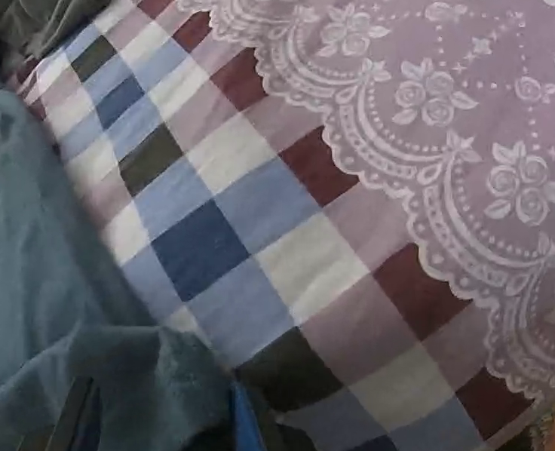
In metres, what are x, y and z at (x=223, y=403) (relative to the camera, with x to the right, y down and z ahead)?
(-0.014, 0.049, 0.120)

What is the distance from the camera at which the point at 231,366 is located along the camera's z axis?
12.7 cm

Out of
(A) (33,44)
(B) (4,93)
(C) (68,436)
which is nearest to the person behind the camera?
(C) (68,436)

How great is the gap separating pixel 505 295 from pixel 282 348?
6.7 centimetres

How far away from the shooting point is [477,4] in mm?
146

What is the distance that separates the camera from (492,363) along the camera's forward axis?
12.5cm

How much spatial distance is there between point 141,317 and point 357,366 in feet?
0.22

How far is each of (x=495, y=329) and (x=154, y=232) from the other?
112 mm

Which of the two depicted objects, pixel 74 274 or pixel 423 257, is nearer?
pixel 423 257

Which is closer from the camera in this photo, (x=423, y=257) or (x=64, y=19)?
(x=423, y=257)

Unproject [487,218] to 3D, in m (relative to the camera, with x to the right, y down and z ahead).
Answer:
(0.061, -0.003, 0.123)

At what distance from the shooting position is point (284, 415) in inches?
5.00

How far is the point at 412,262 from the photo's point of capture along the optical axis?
12.5 cm

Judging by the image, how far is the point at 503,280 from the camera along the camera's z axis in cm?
12.0

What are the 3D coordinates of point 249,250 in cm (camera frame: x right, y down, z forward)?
(-0.8, 0.7, 13.8)

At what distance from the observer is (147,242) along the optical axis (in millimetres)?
151

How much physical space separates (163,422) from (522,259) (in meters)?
0.11

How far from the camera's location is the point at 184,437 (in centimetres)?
11.7

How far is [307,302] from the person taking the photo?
0.13 m

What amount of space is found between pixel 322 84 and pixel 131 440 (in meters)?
0.13

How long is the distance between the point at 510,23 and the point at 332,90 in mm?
73

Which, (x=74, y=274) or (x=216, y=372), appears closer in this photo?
(x=216, y=372)

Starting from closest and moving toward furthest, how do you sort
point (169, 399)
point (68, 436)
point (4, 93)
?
1. point (68, 436)
2. point (169, 399)
3. point (4, 93)
